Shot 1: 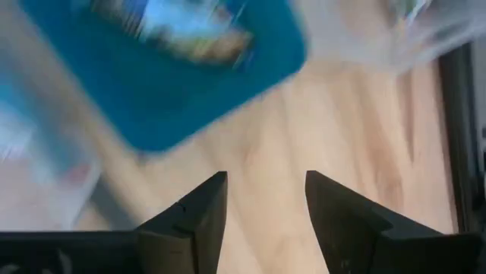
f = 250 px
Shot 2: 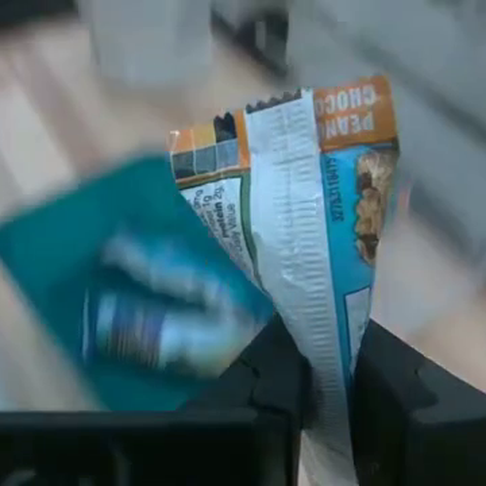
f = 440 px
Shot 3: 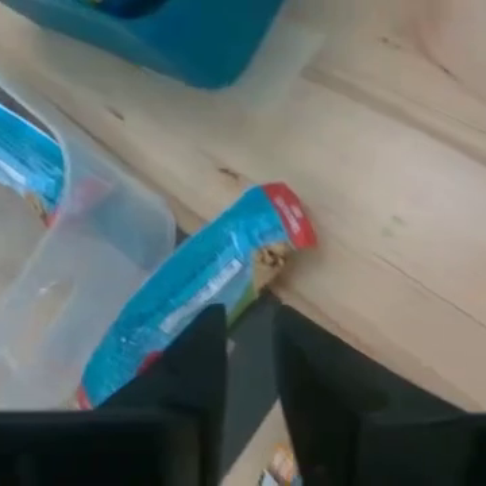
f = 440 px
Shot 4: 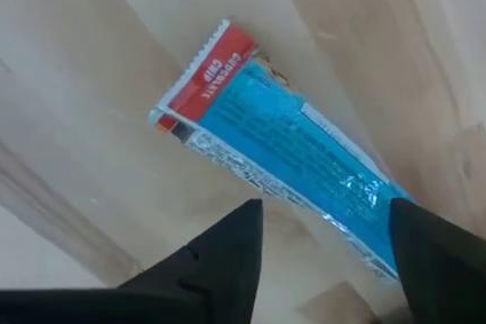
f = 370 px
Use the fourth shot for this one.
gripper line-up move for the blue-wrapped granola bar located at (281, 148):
left by 1.5 cm and up by 1.1 cm
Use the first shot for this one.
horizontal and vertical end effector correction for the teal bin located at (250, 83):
left by 0.6 cm and up by 3.0 cm
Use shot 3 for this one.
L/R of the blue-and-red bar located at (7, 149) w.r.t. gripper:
left
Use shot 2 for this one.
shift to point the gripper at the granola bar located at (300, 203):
left by 0.6 cm and up by 3.6 cm
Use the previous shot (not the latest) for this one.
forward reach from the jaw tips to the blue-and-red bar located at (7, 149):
13.2 cm
